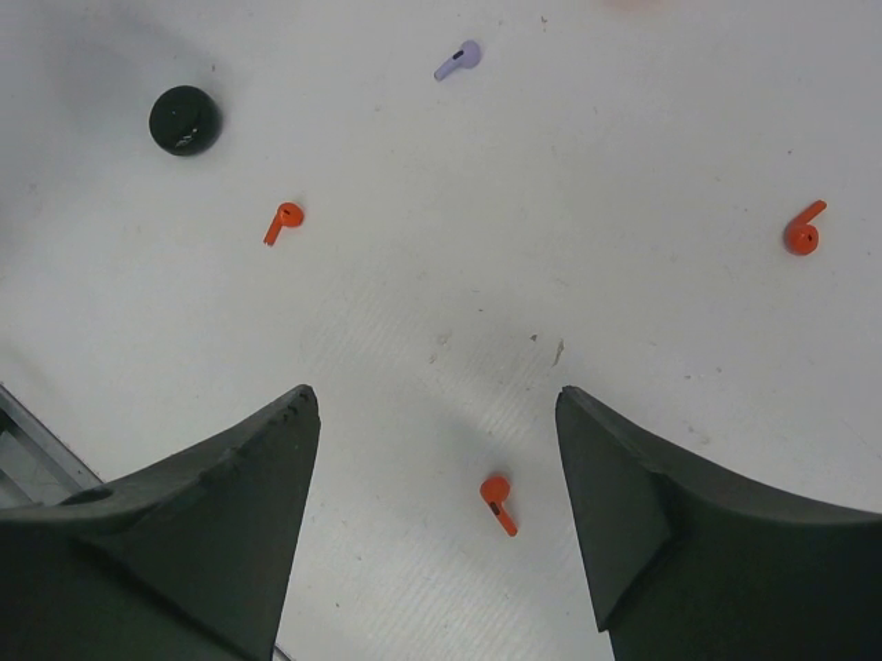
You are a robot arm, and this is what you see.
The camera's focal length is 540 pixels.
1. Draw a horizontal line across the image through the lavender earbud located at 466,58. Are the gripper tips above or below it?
below
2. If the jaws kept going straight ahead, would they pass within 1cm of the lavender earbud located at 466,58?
no
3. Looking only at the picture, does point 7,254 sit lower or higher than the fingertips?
higher
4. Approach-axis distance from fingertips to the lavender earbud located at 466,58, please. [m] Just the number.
0.272
